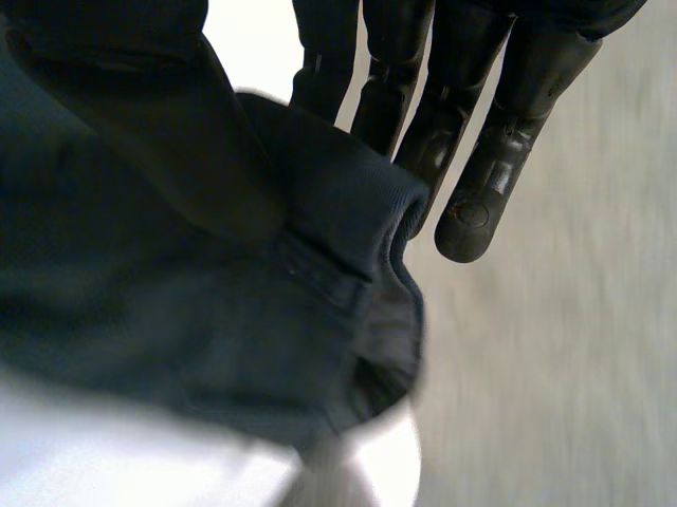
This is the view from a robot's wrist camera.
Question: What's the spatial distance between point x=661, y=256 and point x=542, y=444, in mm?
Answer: 300 mm

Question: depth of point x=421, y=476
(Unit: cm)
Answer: 66.2 cm

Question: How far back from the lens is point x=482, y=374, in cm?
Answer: 60.6 cm

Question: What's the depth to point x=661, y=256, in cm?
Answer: 50.8 cm

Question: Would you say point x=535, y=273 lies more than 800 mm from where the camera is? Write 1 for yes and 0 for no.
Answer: 0

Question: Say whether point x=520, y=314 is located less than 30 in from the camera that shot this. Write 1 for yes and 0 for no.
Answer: 1

